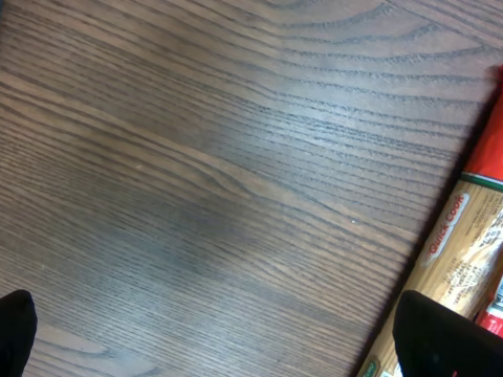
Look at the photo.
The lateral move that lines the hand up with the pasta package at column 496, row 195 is 16.5 cm right.
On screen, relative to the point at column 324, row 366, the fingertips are higher.
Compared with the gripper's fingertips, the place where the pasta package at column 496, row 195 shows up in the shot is higher.
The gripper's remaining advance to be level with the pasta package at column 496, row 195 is 10.2 cm.
